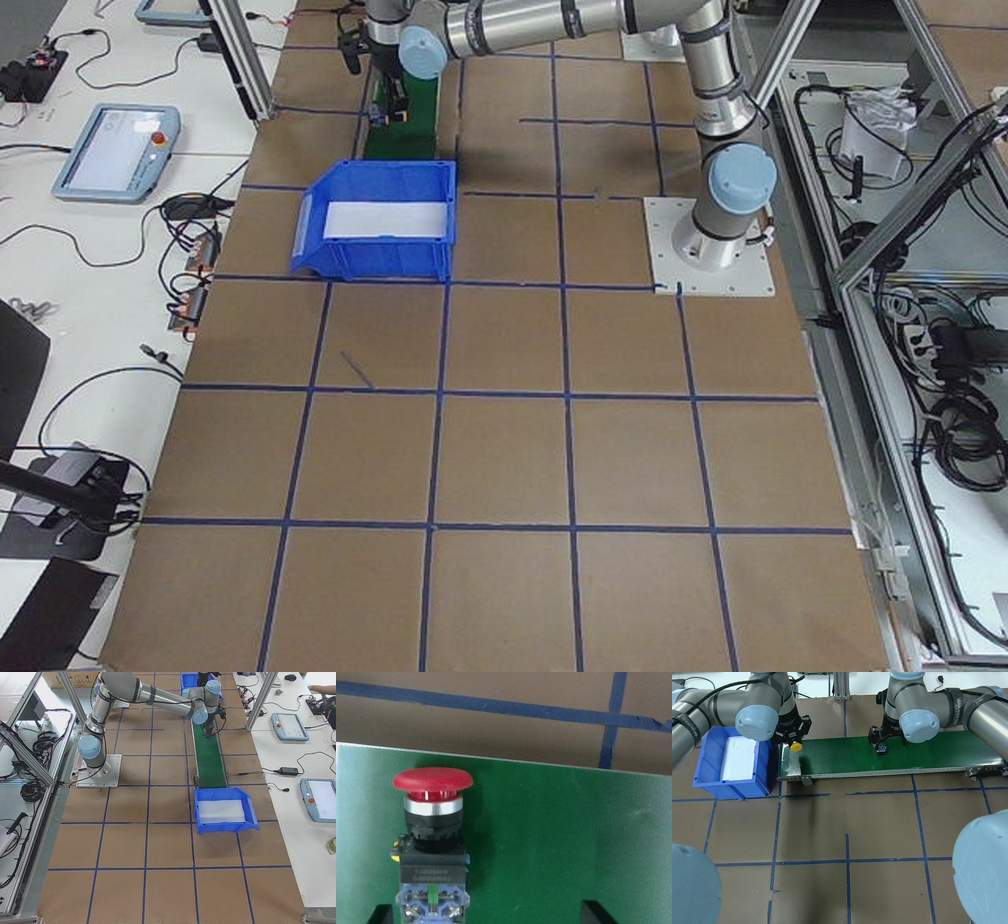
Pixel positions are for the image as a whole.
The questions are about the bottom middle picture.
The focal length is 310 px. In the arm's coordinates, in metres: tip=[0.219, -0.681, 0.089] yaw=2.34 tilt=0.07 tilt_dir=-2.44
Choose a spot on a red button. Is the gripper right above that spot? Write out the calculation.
Red button: at (431, 850)
Where the gripper would land: (482, 894)
Error right in the picture ≈ -0.026 m
Error up in the picture ≈ 0.032 m
Picture right, in the arm's axes = (cos(yaw), sin(yaw)) = (cos(2.34), sin(2.34)) = (-0.696, 0.718)
Picture up, in the arm's axes = (-sin(yaw), cos(yaw)) = (-0.718, -0.696)
Move = error right × picture right + error up × picture up = -0.026 × (-0.696, 0.718) + 0.032 × (-0.718, -0.696) = (-0.005, -0.041) m
Goal = tip + move = (0.219, -0.681) + (-0.005, -0.041) = (0.214, -0.722) m
Distance to move = √((-0.005)² + (-0.041)²) = 0.041 m
Lined up (within 0.02 m)? 0.041 ≥ 0.02, so no
